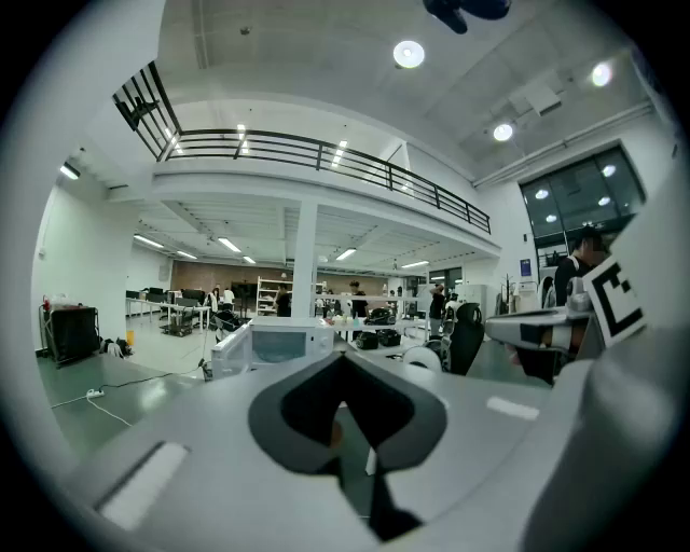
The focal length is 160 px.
Give me the depth of the microwave seen at x=277, y=346. 0.92 m
Does pixel x=374, y=181 or pixel x=456, y=214 sit farther from the camera? pixel x=456, y=214
From where this photo was taken, how far away is pixel x=380, y=176? 2.56 m
Camera distance of pixel x=285, y=321? 0.85 m
does the camera sit more than 5 m from pixel x=411, y=176
(yes/no) no
Estimate, in the real 3D scene, the distance from pixel x=384, y=202 to the microwave seen at x=277, y=346. 2.32 m
How far away from the viewer does pixel x=384, y=202 sit? 2.30 m
